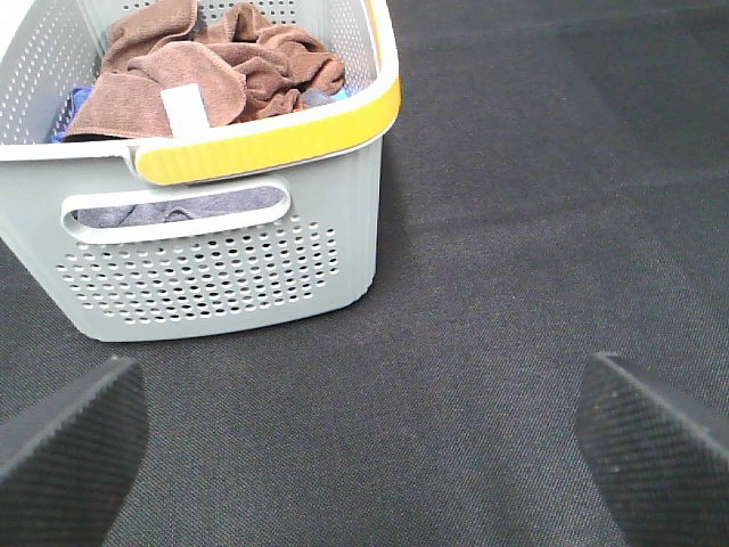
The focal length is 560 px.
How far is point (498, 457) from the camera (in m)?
0.362
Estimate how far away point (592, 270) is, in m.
0.456
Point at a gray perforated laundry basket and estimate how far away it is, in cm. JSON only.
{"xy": [294, 259], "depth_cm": 37.0}
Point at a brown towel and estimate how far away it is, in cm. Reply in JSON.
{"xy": [252, 67], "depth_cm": 45.5}
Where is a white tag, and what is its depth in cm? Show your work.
Position in the image: (186, 113)
Endpoints: (167, 115), (202, 106)
Span in the image = √((202 - 167)² + (115 - 106)²) = 36 px
Real span ≈ 2.5 cm
Distance = focal length × real span / span in the image = 560 × 2.5 / 36 = 38.9 cm
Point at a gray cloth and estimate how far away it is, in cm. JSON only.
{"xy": [259, 198], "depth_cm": 38.4}
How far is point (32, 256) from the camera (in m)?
0.330
